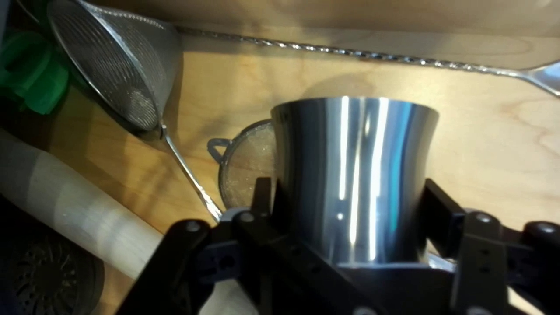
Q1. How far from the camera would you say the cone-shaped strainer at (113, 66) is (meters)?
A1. About 0.203 m

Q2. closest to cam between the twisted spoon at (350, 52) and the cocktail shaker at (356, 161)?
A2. The cocktail shaker

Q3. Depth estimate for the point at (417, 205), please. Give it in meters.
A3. About 0.138 m

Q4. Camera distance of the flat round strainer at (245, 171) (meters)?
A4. About 0.221 m

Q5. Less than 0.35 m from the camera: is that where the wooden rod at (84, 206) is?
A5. Yes

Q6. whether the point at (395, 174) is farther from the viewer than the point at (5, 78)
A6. No

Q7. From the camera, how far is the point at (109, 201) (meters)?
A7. About 0.213 m

